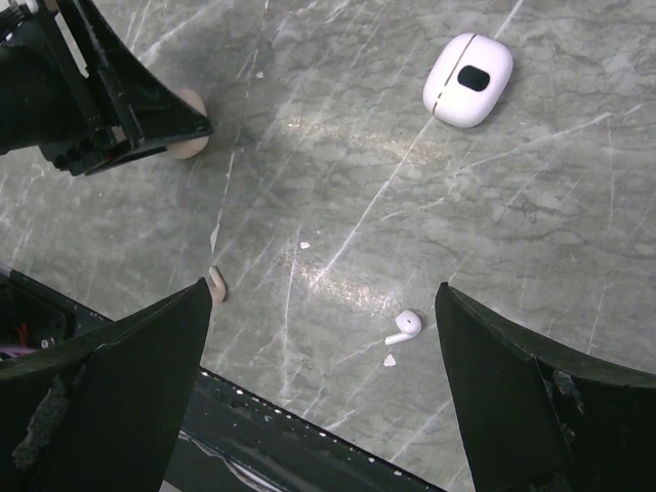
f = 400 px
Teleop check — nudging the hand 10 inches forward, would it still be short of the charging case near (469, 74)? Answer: No.
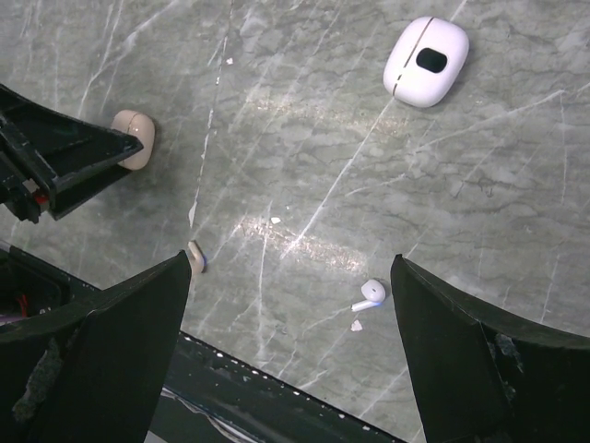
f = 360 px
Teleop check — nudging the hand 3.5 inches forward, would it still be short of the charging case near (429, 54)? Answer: Yes.
